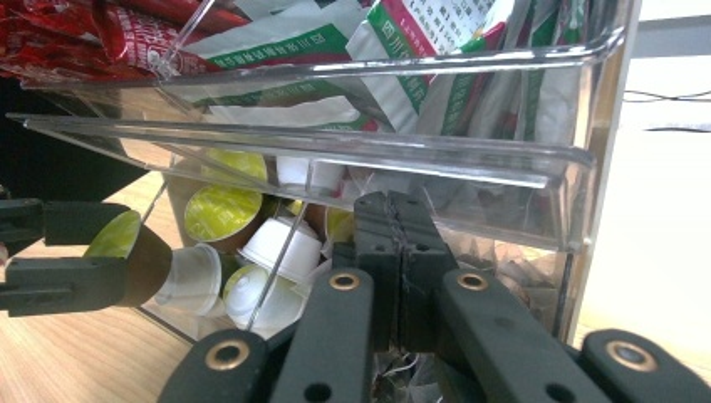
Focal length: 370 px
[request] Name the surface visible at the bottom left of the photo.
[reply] A light wood-grain tabletop.
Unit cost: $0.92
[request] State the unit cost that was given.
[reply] The unit cost is $0.92.
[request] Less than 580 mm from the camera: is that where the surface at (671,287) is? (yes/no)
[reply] Yes.
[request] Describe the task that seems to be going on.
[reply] A robot seems to be picking capsules from a clear plastic organizer.
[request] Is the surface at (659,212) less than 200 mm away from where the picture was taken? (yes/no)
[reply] No.
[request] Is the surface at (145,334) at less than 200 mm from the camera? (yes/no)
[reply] No.
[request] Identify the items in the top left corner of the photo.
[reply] They are shiny red packets with white printing.
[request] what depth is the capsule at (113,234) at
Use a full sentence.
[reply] The distance from the camera to the capsule at (113,234) comes out to 191 mm.
